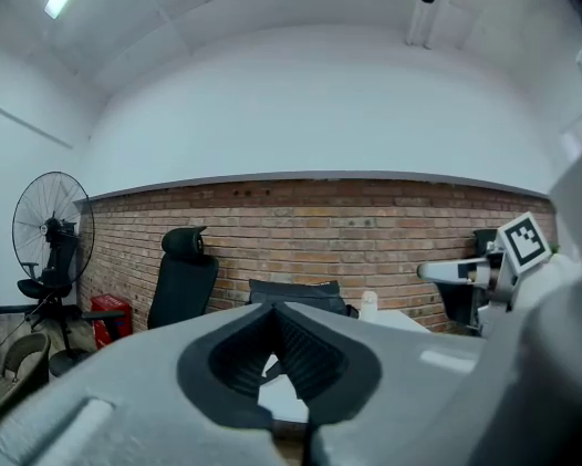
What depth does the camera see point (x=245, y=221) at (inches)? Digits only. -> 35.5
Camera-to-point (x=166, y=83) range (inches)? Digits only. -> 39.0
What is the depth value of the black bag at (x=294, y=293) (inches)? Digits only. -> 20.4
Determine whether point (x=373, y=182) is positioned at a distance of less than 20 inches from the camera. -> no
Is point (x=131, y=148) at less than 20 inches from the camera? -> no
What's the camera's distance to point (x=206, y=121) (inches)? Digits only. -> 33.7
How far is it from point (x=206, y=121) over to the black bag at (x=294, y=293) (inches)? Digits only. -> 43.9
